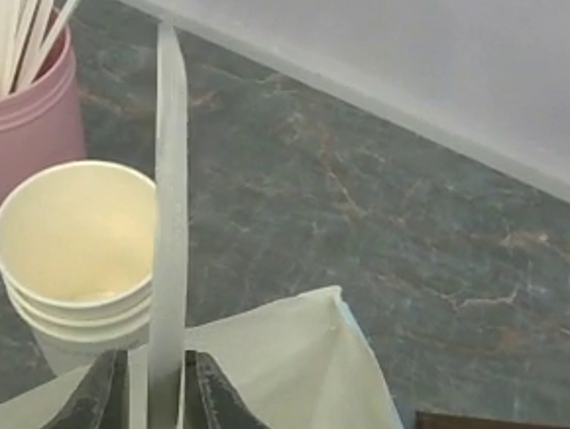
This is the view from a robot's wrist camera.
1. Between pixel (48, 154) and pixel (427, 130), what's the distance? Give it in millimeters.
322 millimeters
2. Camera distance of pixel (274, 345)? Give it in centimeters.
20.2 centimeters
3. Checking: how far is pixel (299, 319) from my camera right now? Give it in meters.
0.203 meters
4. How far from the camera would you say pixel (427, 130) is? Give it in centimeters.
64.4 centimeters
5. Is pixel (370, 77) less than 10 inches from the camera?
no
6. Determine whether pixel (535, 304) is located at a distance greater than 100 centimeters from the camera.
no
